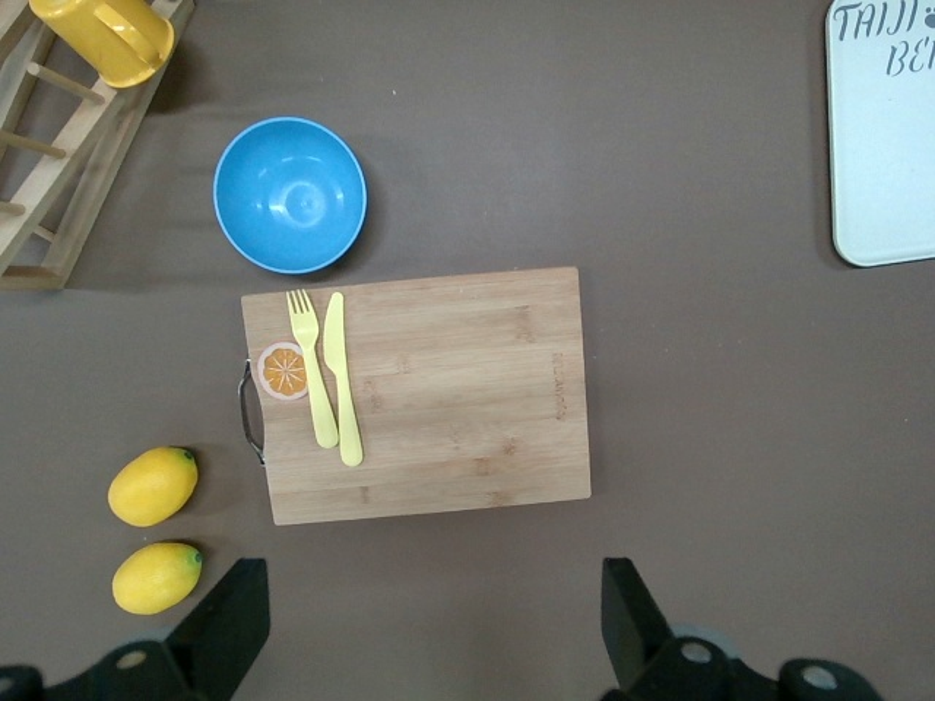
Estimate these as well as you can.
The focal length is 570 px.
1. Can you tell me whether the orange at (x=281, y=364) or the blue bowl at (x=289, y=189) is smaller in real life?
The orange.
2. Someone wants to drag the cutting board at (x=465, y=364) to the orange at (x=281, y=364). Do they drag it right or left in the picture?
Left.
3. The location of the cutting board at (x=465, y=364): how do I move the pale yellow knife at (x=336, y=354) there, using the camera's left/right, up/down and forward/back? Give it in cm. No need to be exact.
Right by 13 cm, down by 1 cm, forward by 1 cm.
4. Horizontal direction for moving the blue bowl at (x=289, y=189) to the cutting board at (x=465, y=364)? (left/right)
Right.
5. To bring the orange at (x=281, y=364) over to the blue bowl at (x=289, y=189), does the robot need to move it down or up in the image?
Up.
